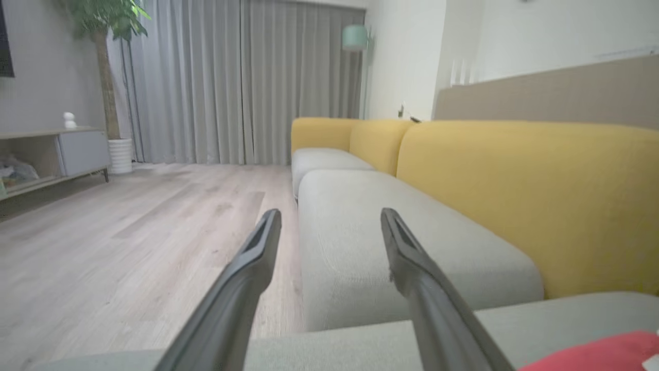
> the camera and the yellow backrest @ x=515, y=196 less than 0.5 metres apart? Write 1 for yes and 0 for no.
0
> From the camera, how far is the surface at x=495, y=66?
roughly 1.50 metres
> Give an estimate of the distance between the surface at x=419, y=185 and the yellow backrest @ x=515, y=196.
roughly 0.57 metres
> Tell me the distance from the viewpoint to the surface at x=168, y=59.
roughly 2.94 metres
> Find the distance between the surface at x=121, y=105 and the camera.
roughly 2.90 metres
